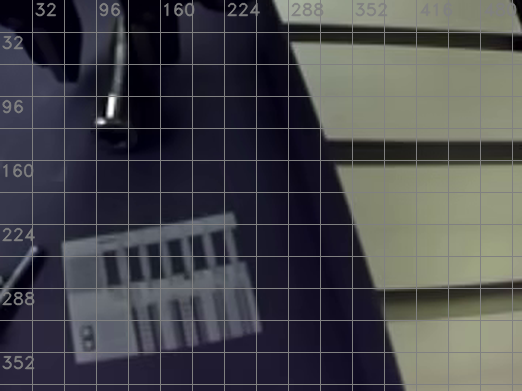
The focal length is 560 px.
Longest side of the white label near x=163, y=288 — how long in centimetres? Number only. 5.1
